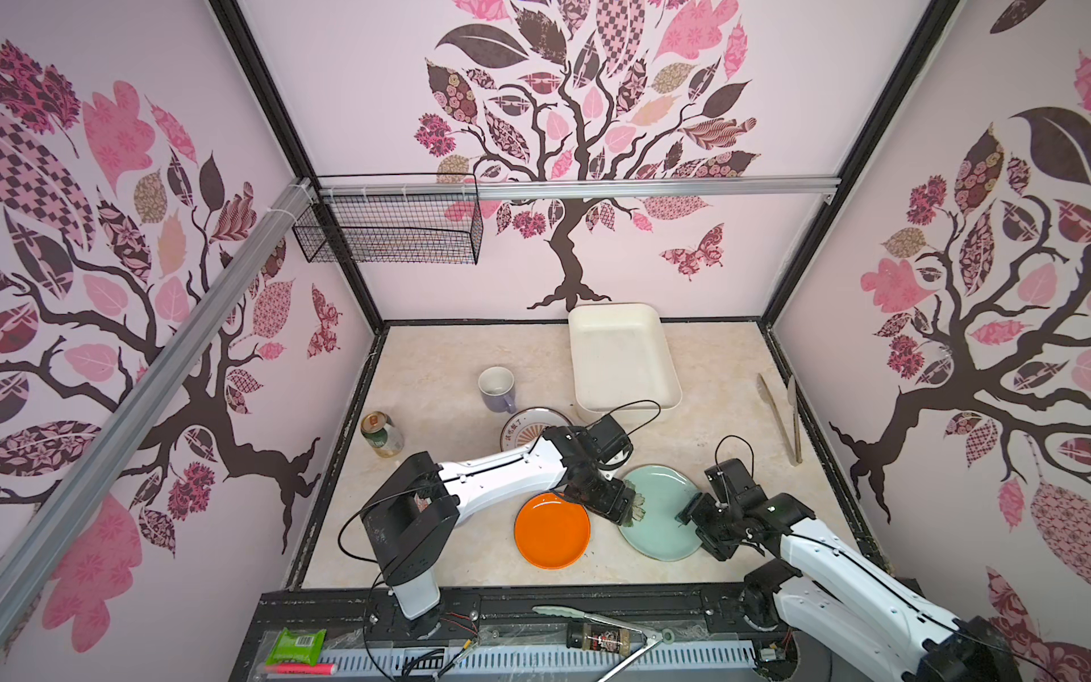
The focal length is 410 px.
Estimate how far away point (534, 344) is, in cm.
119.4
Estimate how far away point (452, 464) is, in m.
0.493
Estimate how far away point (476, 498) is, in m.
0.478
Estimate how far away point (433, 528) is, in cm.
43.1
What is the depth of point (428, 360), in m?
1.153
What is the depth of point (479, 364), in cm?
114.1
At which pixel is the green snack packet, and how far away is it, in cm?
(290, 645), 70.9 cm
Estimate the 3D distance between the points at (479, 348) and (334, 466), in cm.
46.7
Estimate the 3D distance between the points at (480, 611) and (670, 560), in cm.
37.0
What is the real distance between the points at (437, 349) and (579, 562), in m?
0.681
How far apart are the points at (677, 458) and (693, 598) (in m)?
0.288
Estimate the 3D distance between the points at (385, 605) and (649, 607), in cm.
49.0
